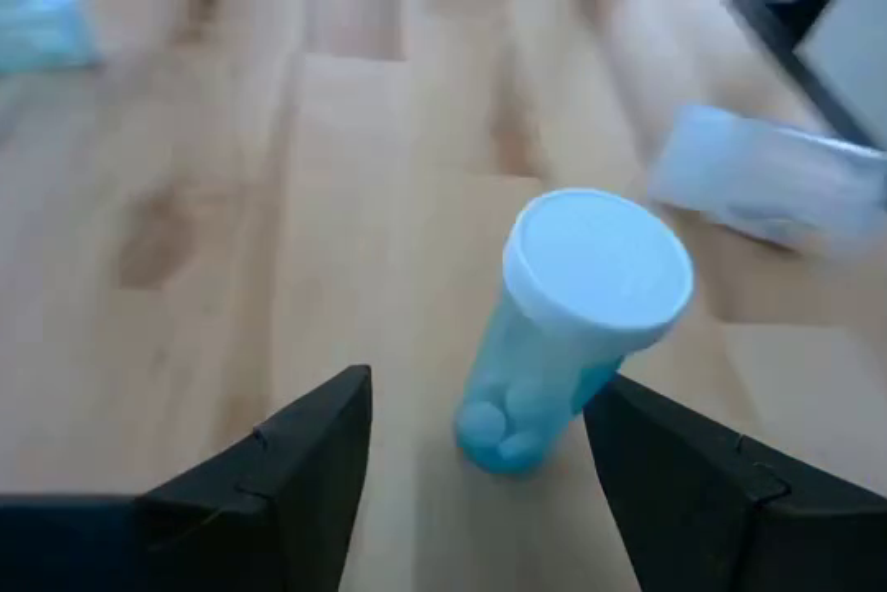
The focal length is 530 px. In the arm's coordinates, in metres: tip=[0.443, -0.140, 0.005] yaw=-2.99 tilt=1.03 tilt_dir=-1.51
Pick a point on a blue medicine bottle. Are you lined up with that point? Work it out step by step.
Blue medicine bottle: at (569, 336)
Going straight down, the gripper lands at: (489, 393)
Offset right in the image ~ 0.002 m
Offset up in the image ~ -0.010 m (measured parallel to the ground, though from here the point appears above the landing spot)
Image right, in the arm's axes = (cos(yaw), sin(yaw)) = (cos(-2.99), sin(-2.99)) = (-0.989, -0.151)
Image up, in the arm's axes = (-sin(yaw), cos(yaw)) = (0.151, -0.989)
Move = offset right * image right + offset up * image up = 0.002 * (-0.989, -0.151) + (-0.010) * (0.151, -0.989) = (-0.003, 0.010) m
Goal = tip + move = (0.443, -0.140) + (-0.003, 0.010) = (0.440, -0.130) m
Distance to move = sqrt((-0.003)**2 + 0.010**2) = 0.010 m
Lined up (within 0.02 m)? 0.010 < 0.02, so yes
